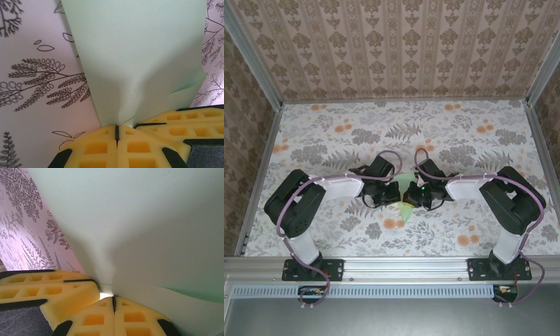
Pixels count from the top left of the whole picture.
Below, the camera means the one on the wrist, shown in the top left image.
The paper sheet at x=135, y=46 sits 2.2 inches from the gripper's fingertips.
